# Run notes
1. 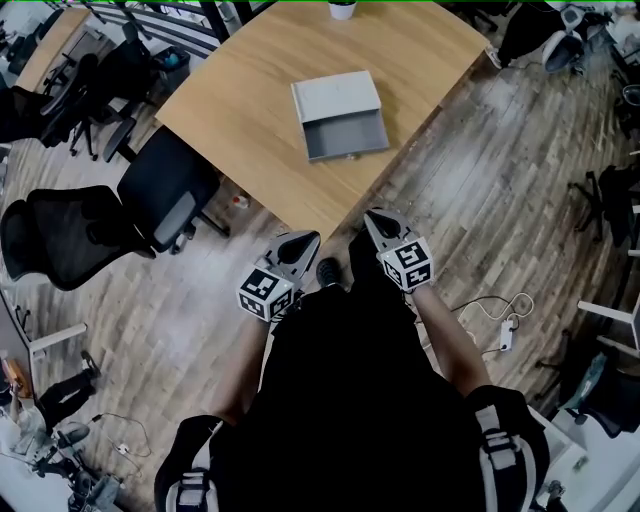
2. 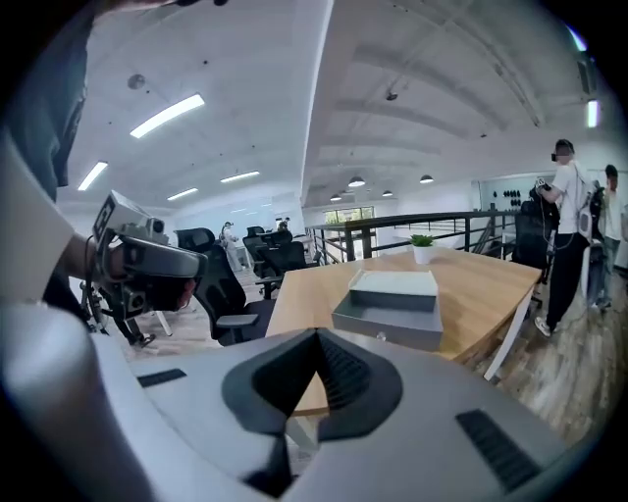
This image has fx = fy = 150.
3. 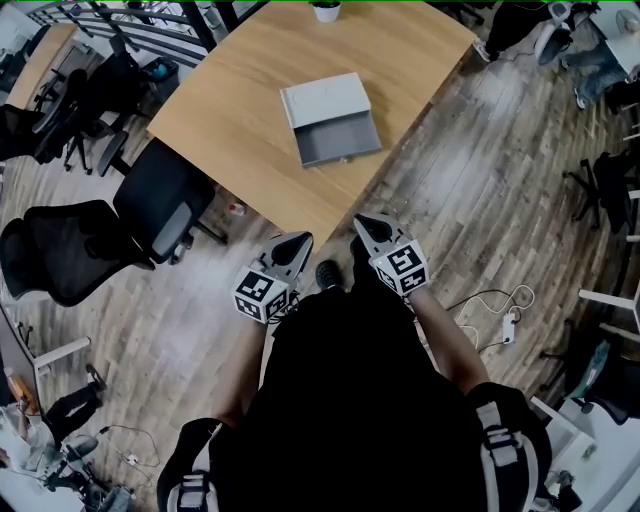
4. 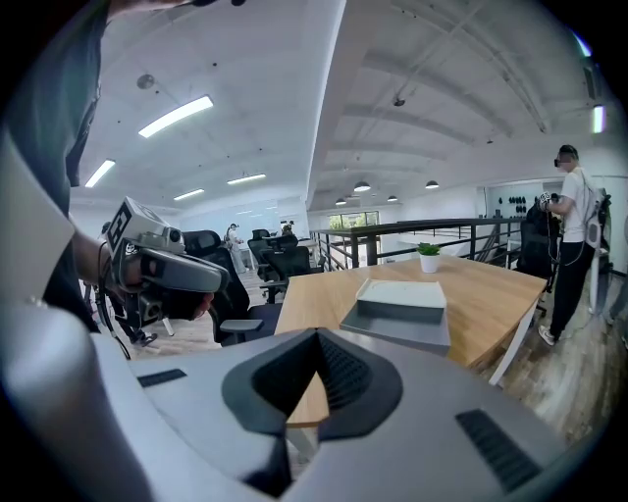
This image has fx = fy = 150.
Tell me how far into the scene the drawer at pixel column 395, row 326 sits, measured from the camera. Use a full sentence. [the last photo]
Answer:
The drawer at pixel column 395, row 326 has a depth from the camera of 37 cm.
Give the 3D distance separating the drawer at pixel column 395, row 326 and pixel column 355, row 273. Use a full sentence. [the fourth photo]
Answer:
Measured point to point, the drawer at pixel column 395, row 326 and pixel column 355, row 273 are 52 cm apart.
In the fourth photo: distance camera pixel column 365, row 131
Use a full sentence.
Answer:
Pixel column 365, row 131 sits 328 cm from the camera.
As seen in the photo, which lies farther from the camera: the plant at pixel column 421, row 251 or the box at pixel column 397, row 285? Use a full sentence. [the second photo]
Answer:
Of the plant at pixel column 421, row 251 and the box at pixel column 397, row 285, the one farther from the camera is the plant.
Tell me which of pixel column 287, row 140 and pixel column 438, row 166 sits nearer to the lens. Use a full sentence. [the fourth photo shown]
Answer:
Comparing how far pixel column 287, row 140 and pixel column 438, row 166 are from the camera, the nearer is pixel column 287, row 140.
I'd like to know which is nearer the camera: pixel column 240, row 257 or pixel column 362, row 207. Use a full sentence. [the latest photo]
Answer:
Comparing pixel column 240, row 257 and pixel column 362, row 207, the smaller distance from the camera belongs to pixel column 240, row 257.
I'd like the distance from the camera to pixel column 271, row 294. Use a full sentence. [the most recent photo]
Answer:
Relative to the camera, pixel column 271, row 294 sits at a depth of 127 cm.
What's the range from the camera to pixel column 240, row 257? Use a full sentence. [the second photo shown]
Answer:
Looking through the camera, pixel column 240, row 257 is about 478 cm away.
